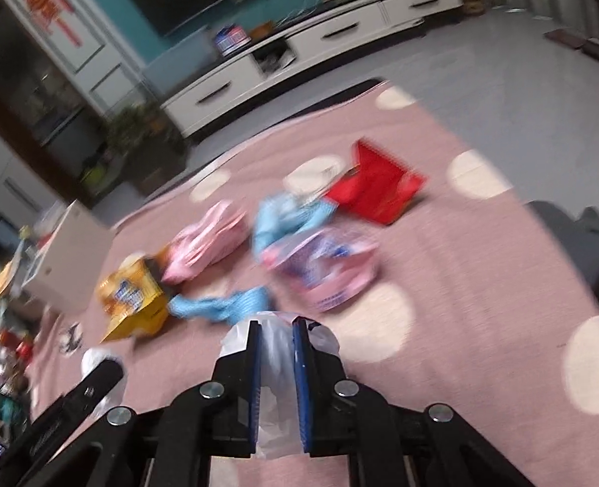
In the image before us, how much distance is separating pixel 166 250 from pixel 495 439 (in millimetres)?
375

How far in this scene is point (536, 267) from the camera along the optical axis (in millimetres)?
184

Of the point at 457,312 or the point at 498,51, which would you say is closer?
the point at 457,312

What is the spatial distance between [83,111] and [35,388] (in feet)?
10.99

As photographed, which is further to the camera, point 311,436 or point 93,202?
point 93,202

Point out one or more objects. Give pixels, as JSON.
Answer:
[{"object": "thin clear plastic bag", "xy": [324, 340]}]

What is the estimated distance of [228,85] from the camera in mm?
1585

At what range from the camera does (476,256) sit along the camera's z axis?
0.21 metres

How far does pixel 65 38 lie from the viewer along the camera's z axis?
4.152 ft

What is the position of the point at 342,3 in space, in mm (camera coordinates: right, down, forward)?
(272, -1387, 1371)

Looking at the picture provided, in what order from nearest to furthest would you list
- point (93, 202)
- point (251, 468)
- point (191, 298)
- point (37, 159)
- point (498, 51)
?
point (251, 468) < point (191, 298) < point (498, 51) < point (37, 159) < point (93, 202)

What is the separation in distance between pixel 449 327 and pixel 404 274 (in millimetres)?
58

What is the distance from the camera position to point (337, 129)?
0.41m

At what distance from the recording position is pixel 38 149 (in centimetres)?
201.3

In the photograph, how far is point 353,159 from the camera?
352 millimetres

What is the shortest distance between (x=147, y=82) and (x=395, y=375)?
79.14 inches

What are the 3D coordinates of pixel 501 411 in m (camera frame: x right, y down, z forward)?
(0.130, 0.104, 0.142)

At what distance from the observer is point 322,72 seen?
1655mm
